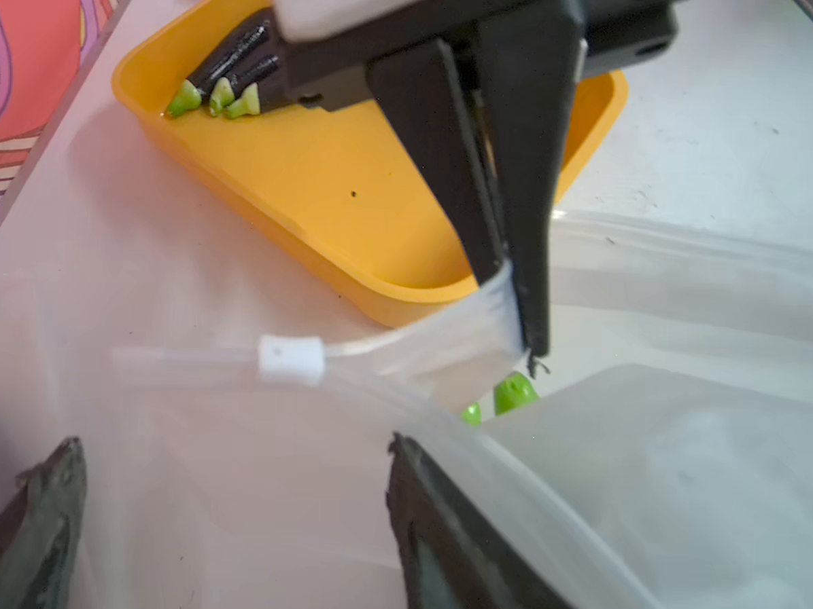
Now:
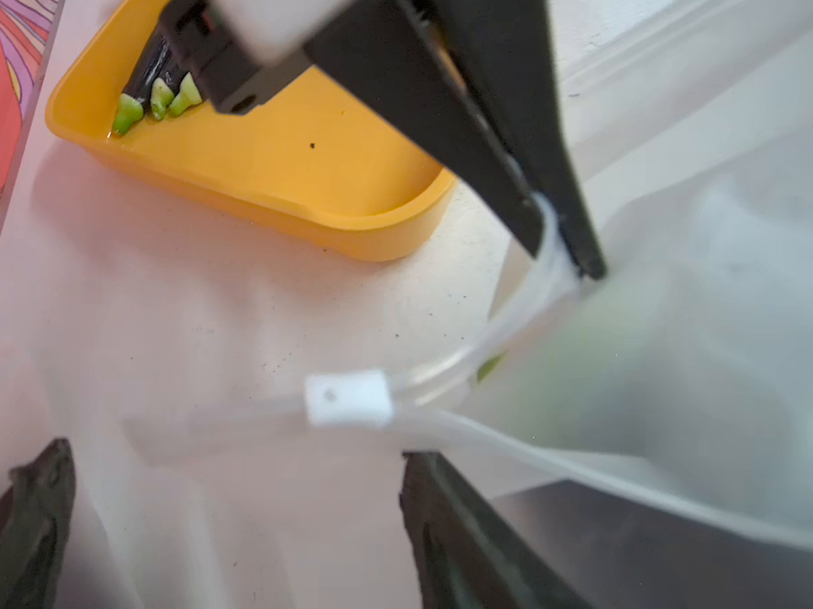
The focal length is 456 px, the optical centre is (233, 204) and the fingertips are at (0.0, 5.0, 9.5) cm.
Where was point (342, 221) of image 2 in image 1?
[360, 274]
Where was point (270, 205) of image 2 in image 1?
[294, 231]
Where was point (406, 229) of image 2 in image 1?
[423, 309]
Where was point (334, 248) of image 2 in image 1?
[348, 298]
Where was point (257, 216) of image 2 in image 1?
[285, 243]
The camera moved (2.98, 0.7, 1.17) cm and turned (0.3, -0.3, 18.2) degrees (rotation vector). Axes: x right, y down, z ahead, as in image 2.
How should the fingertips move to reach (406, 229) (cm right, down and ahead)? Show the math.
In image 1: (423, 309)
Lens distortion: small
With the camera's turn undone = (423, 309) rotated by (-0.3, 0.3, -18.2) degrees = (450, 247)
Parallax in x = 450 - 406 = 44 px
Pixels from centre = 450 - 233 = 217 px
Depth = (focal length * move right - pixels from centre * move ahead) / parallax = (456 * 2.98 - 217 * 1.17) / 44 = (1358.88 - 253.89) / 44 = 1104.99 / 44 = 25.1 cm
Right of the camera = (x - centre x) * depth / focal length = (406 - 233) * 25.1 / 456 = 9.5 cm
Down from the camera = (y - centre y) * depth / focal length = (229 - 204) * 25.1 / 456 = 1.4 cm
Offset = (right, down, depth) - fingertips = (9.5, 1.4, 25.1) - (0.0, 5.0, 9.5) = (9.5, -3.6, 15.6) cm
If I closed now, would that point be between the fingertips? no
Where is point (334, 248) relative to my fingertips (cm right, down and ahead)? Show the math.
In image 1: (348, 298)
Lens distortion: small
With the camera's turn undone = (348, 298) rotated by (-0.3, 0.3, -18.2) degrees = (375, 259)
Parallax in x = 375 - 334 = 41 px
Pixels from centre = 375 - 233 = 142 px
Depth = (focal length * move right - pixels from centre * move ahead) / parallax = (456 * 2.98 - 142 * 1.17) / 41 = (1358.88 - 166.14) / 41 = 1192.74 / 41 = 29.1 cm
Right of the camera = (x - centre x) * depth / focal length = (334 - 233) * 29.1 / 456 = 6.4 cm
Down from the camera = (y - centre y) * depth / focal length = (248 - 204) * 29.1 / 456 = 2.8 cm
Offset = (right, down, depth) - fingertips = (6.4, 2.8, 29.1) - (0.0, 5.0, 9.5) = (6.4, -2.2, 19.6) cm
If I closed now, would that point be between the fingertips? no
